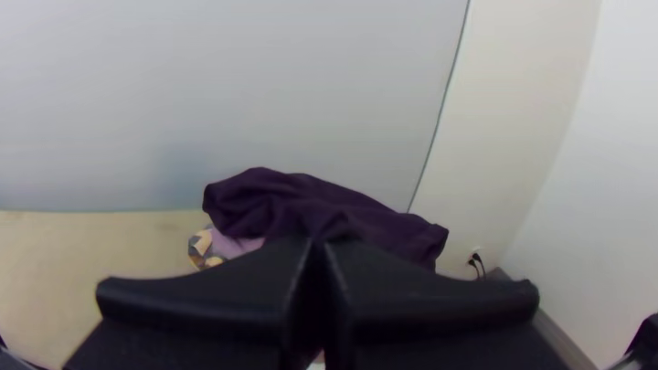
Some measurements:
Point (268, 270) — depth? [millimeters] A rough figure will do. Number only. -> 61
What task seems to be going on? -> Picking up or handling fabric
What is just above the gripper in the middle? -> It is a bunched piece of dark purple fabric.
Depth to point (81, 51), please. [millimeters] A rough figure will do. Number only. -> 322
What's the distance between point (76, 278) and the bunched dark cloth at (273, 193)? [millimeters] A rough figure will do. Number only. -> 306
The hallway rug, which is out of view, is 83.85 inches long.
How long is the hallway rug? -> The hallway rug is 83.85 inches long.
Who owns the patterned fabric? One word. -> Unknown
